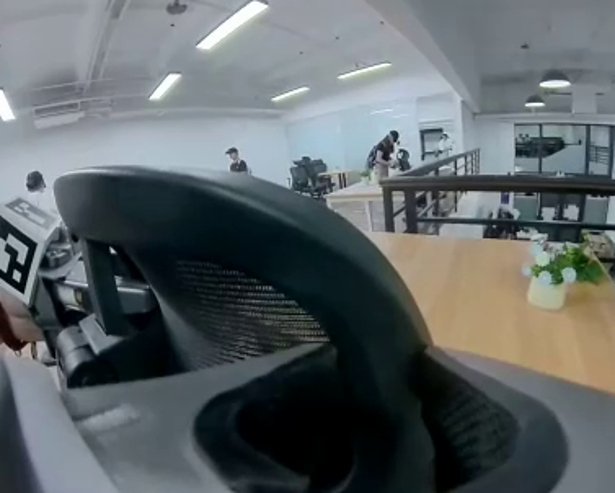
- At which pixel can you see the black railing, and how far away, in centimetres?
= (575, 188), 69 cm
- Need depth of the spot at pixel (475, 262) from the camera. Report lengths in centimetres. No need to be exact. Digits only.
= 77
- Camera-to-spot at pixel (601, 270) range? Report lengths in centimetres. No need to be exact. Digits only.
= 44
